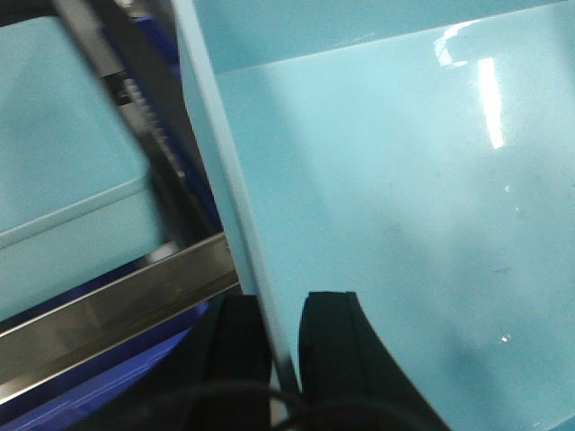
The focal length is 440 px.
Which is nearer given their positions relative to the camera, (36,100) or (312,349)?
(312,349)

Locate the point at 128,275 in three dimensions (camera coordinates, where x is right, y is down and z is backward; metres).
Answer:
(-0.122, 0.065, -0.364)

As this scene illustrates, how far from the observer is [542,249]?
0.22 metres

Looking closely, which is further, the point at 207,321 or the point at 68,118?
the point at 68,118

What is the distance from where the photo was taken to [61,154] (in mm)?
438

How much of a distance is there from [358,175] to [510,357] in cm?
11.3

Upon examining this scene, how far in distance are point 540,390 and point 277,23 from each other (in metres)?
0.20

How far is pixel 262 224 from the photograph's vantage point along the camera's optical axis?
0.19 metres

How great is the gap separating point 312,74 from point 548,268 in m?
0.15

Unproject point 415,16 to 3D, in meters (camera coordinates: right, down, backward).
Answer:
(0.067, -0.087, -0.216)

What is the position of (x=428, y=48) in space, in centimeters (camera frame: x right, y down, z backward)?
(7.9, -7.8, -23.4)

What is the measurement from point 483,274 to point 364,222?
0.07 m

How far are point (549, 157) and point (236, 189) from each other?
0.643 ft

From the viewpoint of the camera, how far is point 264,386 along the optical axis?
82 millimetres

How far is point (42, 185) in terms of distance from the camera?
0.42m

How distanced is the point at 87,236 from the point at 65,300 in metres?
0.07

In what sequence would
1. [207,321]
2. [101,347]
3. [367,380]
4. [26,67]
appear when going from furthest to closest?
[26,67]
[101,347]
[207,321]
[367,380]

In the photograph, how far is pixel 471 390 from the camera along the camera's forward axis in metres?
0.20

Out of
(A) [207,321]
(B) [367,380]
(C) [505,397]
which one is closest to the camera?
(B) [367,380]

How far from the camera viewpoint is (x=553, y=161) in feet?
0.76

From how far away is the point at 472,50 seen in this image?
0.789 feet

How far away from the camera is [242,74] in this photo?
20.6 cm
